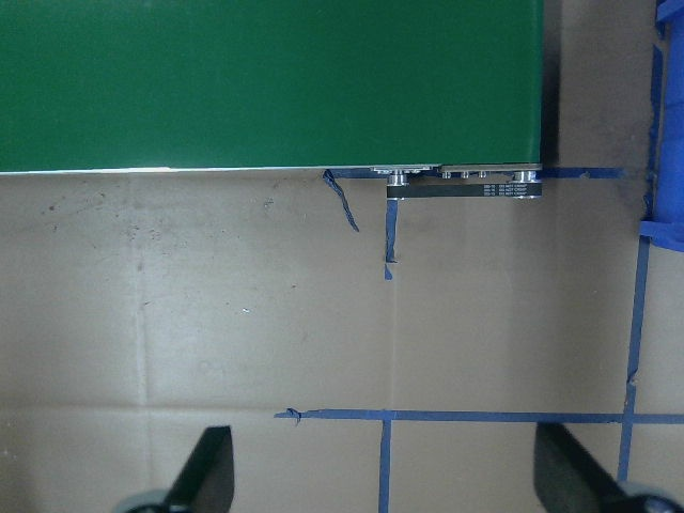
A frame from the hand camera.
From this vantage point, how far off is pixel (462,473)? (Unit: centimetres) 50.4 cm
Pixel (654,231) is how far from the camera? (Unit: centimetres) 44.0 cm
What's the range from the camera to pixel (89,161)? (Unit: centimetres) 40.3 cm
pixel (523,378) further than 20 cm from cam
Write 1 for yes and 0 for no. 1
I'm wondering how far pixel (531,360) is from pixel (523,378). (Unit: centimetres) 2.0 cm
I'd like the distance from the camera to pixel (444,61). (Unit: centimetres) 38.6 cm
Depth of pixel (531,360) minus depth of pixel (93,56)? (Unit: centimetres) 9.2 cm
